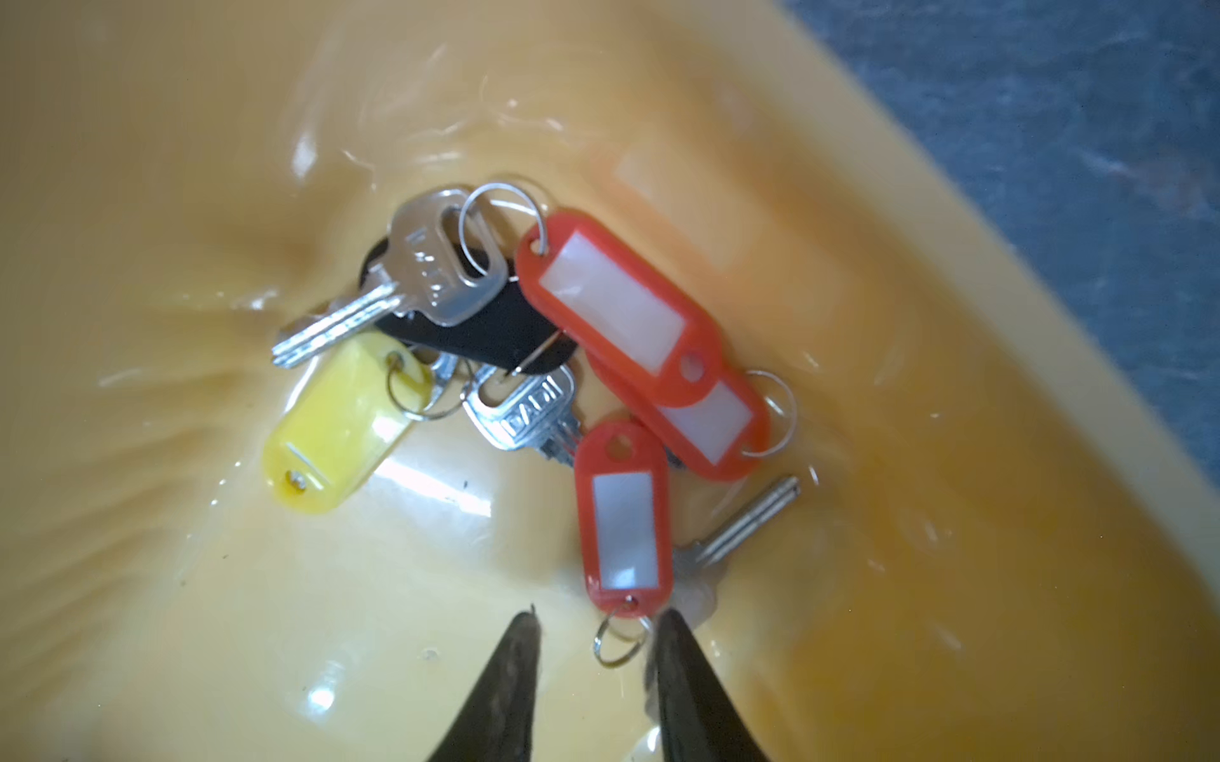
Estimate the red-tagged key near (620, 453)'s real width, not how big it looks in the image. 0.8 inches
